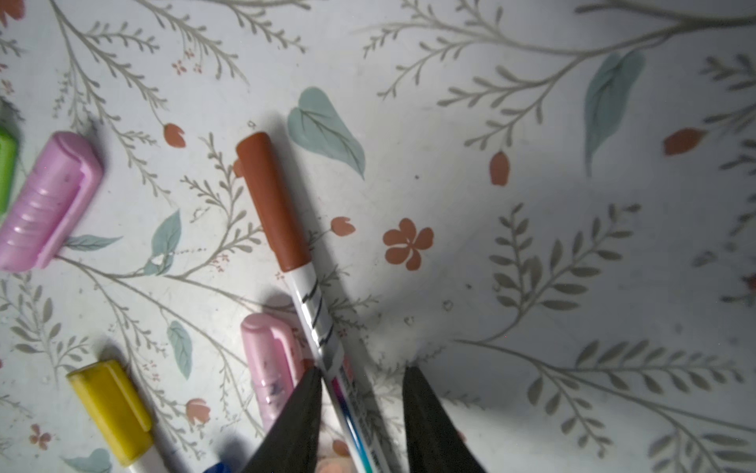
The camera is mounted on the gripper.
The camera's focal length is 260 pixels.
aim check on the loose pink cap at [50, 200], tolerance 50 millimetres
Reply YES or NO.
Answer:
NO
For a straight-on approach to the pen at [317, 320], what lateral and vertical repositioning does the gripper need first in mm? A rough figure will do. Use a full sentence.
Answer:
In its own frame, the gripper should go toward the pen at [317, 320] by 15 millimetres left and 22 millimetres up.
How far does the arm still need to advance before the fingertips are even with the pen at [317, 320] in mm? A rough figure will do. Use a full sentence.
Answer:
Ignoring sideways offset, the pen at [317, 320] is ahead of the fingertips along the approach axis by 6 millimetres.
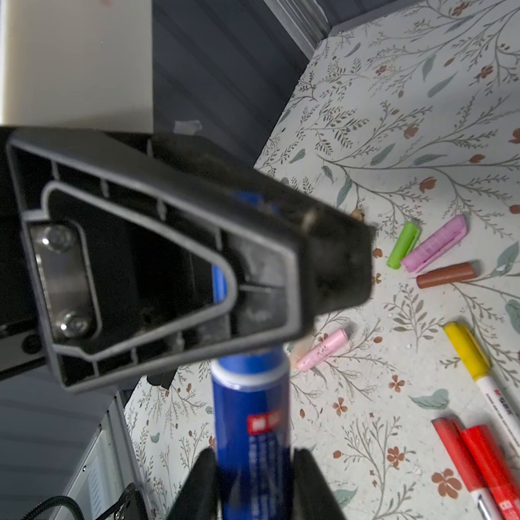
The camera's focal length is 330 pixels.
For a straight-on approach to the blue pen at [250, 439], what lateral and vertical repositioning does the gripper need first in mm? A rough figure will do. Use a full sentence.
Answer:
In its own frame, the gripper should go toward the blue pen at [250, 439] by 0 millimetres left and 26 millimetres up.
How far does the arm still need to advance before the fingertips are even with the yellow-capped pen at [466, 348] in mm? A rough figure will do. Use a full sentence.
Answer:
Ignoring sideways offset, the yellow-capped pen at [466, 348] is ahead of the fingertips along the approach axis by 122 millimetres.
